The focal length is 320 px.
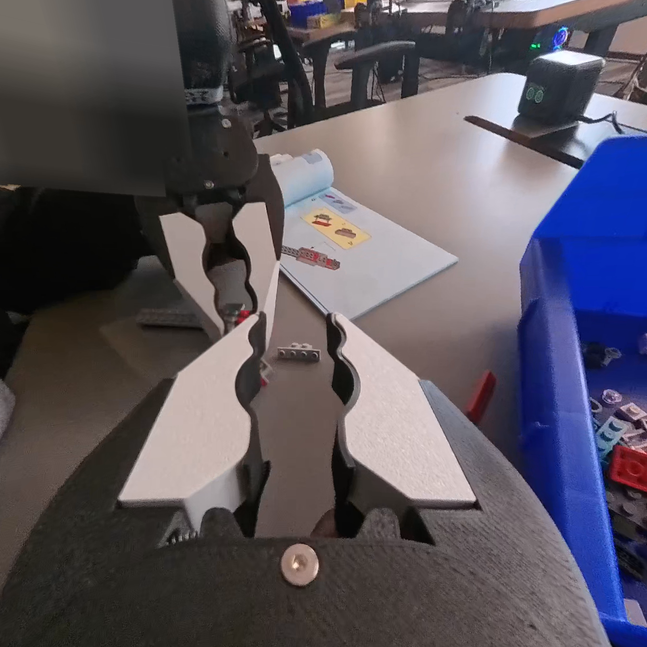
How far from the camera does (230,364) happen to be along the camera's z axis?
0.319ft

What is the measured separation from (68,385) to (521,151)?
532mm

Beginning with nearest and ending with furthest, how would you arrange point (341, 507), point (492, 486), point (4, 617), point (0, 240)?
point (4, 617) → point (492, 486) → point (341, 507) → point (0, 240)

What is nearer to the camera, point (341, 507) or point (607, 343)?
point (341, 507)

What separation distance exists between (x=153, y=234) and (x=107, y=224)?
0.12 meters

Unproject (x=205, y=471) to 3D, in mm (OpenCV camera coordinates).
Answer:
(-26, 32, 64)

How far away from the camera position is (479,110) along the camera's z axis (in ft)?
1.74

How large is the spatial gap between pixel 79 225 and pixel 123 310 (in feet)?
0.26

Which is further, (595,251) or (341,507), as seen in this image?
(595,251)

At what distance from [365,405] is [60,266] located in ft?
1.10

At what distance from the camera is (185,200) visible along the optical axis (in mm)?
210

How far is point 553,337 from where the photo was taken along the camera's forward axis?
159 mm

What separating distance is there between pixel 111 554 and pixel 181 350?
214 millimetres

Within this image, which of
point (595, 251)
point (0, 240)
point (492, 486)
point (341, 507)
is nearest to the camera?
point (492, 486)

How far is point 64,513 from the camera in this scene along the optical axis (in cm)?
5.4

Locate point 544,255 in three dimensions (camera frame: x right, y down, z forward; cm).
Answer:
(12.8, -3.8, 20.3)

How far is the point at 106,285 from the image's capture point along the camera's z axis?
31.3 cm

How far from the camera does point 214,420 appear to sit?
0.08m

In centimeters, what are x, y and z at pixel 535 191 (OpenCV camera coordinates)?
(21.0, -13.1, 35.2)

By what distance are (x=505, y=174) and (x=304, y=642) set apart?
44.6 centimetres

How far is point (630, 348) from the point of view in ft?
0.69

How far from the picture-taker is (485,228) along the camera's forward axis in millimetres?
317
